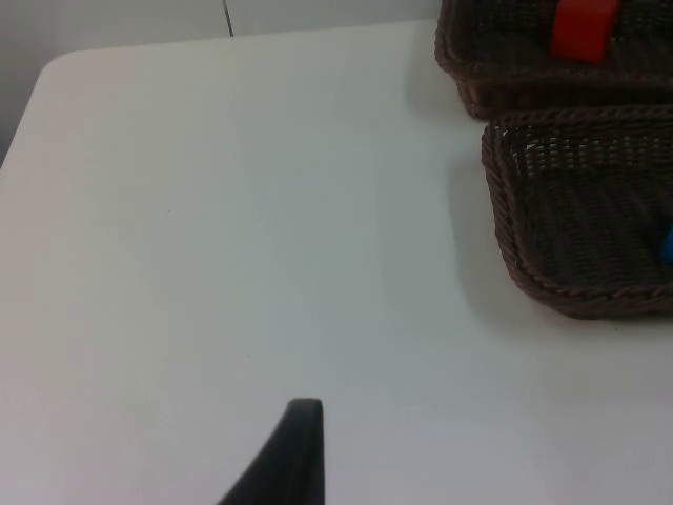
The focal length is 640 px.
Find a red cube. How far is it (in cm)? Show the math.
Location: (580, 25)
Opposite edges: (555, 22), (611, 33)
Apparent size = √((611 - 555)² + (33 - 22)²) = 57 px
Real size ≈ 5.3 cm
Depth = focal length × real size / apparent size = 640 × 5.3 / 57 = 59.5 cm
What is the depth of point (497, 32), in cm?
68.4
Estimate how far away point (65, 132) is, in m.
0.650
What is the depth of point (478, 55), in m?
0.658
